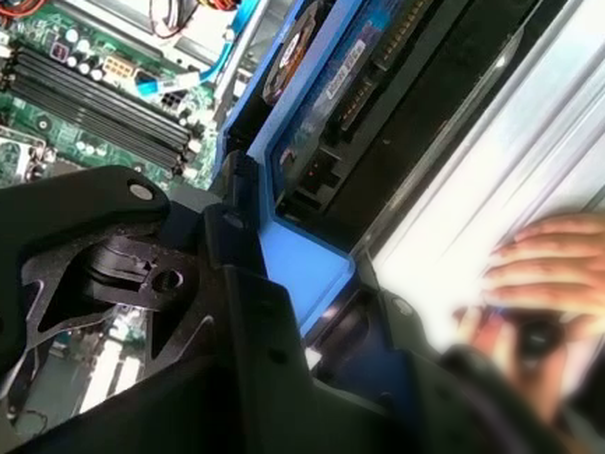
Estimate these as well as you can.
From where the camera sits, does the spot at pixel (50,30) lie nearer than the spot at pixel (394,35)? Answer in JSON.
{"estimate": false}
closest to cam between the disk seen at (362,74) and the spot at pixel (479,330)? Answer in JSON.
{"estimate": "disk seen at (362,74)"}
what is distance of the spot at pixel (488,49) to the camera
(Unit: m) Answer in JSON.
{"estimate_m": 0.12}
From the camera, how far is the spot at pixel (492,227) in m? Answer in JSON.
{"estimate_m": 0.48}
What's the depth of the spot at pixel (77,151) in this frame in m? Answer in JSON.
{"estimate_m": 0.40}
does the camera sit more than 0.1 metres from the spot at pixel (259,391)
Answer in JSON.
{"estimate": false}
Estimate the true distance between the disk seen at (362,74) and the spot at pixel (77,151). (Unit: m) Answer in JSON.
{"estimate_m": 0.33}
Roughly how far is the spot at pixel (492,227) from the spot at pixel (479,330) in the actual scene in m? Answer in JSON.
{"estimate_m": 0.09}
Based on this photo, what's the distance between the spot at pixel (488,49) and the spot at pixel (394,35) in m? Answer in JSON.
{"estimate_m": 0.02}
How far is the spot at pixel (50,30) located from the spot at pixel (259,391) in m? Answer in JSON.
{"estimate_m": 0.37}
